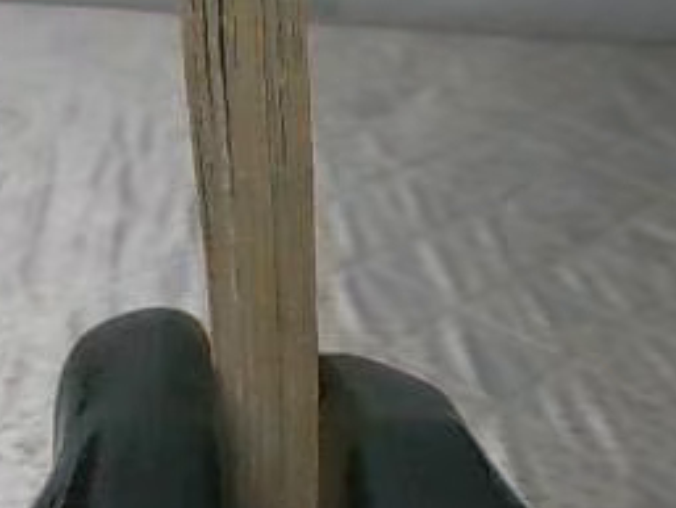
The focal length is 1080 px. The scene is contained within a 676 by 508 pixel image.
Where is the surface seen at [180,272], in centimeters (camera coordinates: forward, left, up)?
(87.1, 13.1, -1.6)

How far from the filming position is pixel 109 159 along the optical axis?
1.038 m

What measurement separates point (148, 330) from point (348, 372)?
1.6 centimetres

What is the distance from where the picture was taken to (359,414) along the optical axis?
79mm

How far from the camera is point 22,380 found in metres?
0.720

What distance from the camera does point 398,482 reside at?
7.2cm

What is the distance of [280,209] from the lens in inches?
3.15

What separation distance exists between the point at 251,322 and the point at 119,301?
0.763m

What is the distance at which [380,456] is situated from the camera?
7.4cm

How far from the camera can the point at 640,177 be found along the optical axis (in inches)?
46.04

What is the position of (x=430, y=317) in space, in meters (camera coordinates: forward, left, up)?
(0.865, -0.070, -0.051)

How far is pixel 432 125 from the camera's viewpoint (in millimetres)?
1230

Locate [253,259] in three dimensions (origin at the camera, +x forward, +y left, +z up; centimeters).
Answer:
(7.9, 0.6, 0.0)

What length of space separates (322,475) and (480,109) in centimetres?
123.4

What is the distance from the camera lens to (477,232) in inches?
39.63
